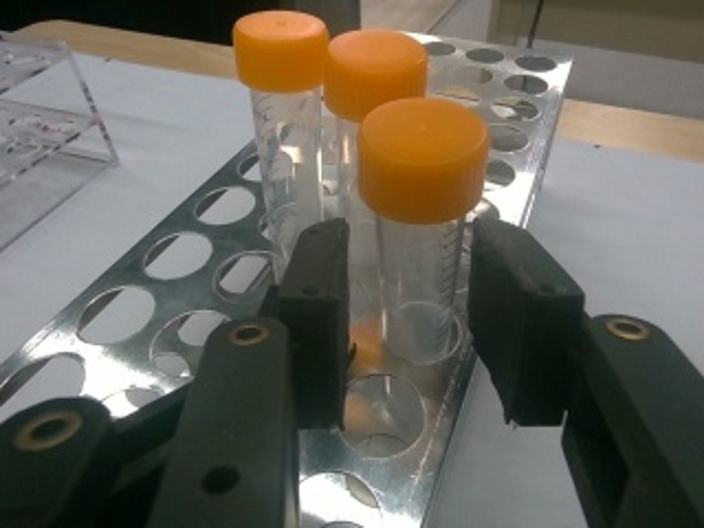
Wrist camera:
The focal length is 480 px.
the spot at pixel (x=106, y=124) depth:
0.341 m
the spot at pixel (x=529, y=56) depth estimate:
0.223 m
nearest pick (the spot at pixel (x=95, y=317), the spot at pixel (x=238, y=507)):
The spot at pixel (x=238, y=507)
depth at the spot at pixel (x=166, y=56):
0.472 m
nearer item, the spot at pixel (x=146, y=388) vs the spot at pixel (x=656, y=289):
The spot at pixel (x=146, y=388)
